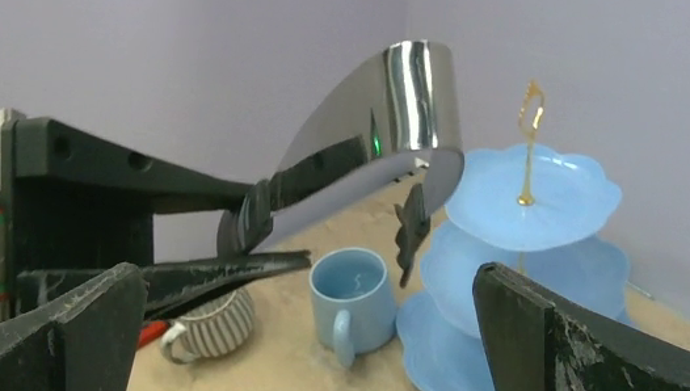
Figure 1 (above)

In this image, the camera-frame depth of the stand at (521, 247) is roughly 47.0 cm.
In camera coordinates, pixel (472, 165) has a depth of 57.0 cm.
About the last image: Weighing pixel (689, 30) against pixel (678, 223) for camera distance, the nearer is pixel (689, 30).
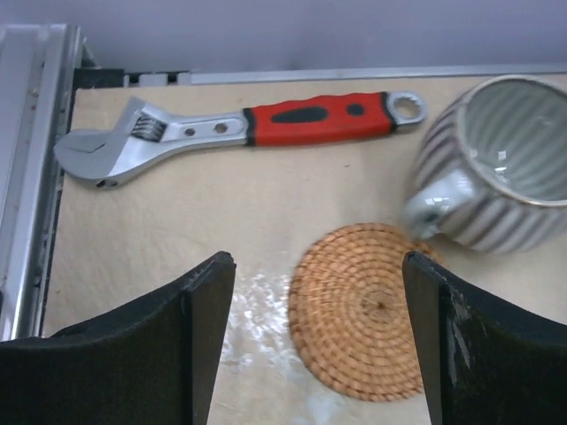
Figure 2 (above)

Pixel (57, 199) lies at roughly 25.8 cm from the camera.
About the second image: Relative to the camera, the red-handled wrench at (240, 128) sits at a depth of 26.9 cm.
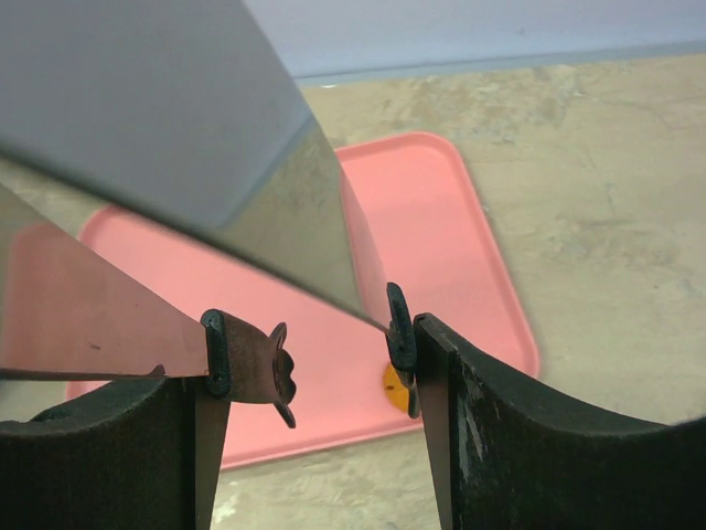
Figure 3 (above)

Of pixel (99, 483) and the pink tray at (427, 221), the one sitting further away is the pink tray at (427, 221).
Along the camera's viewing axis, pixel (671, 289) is 31.9 cm out.
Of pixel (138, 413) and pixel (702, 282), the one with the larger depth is pixel (702, 282).
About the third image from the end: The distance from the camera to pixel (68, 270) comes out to 19.1 cm.
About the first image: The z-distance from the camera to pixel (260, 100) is 79.8 cm.
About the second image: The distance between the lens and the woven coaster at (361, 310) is 23.0 cm.
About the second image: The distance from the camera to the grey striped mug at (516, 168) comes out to 24.5 cm.
